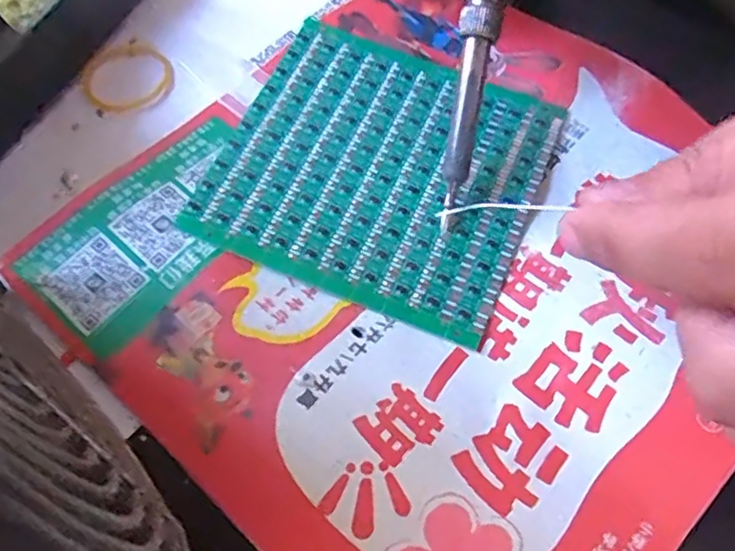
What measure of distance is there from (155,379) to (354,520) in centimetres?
7.0

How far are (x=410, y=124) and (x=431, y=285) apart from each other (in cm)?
6.0

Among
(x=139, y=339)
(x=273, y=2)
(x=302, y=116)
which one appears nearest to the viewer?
(x=139, y=339)

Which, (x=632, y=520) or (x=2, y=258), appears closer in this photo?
(x=632, y=520)

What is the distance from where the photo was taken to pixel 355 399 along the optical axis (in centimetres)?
17.2

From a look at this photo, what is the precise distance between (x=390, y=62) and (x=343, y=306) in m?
0.09

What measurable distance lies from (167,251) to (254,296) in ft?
0.10

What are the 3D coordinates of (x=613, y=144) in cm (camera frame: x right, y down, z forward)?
(8.4, -4.5, 20.9)

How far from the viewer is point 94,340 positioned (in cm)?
18.8

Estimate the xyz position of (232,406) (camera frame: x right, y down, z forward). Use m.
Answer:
(-0.037, 0.036, 0.176)

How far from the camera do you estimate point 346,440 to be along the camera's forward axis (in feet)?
0.55

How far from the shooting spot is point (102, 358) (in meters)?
0.19

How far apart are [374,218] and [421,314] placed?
0.117 ft

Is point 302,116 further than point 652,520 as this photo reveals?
Yes

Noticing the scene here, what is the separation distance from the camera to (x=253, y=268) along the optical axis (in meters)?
0.20

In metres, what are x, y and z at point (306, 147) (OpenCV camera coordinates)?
(-0.020, -0.043, 0.210)

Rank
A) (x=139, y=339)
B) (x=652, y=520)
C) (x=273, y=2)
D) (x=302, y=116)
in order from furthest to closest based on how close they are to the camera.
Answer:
(x=273, y=2) → (x=302, y=116) → (x=139, y=339) → (x=652, y=520)

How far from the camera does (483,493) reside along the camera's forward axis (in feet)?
0.54

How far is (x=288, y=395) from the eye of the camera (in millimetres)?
174

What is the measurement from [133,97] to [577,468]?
195 millimetres

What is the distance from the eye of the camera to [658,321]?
0.18m

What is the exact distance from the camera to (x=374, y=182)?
0.669 feet

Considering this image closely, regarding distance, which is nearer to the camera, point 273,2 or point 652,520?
point 652,520
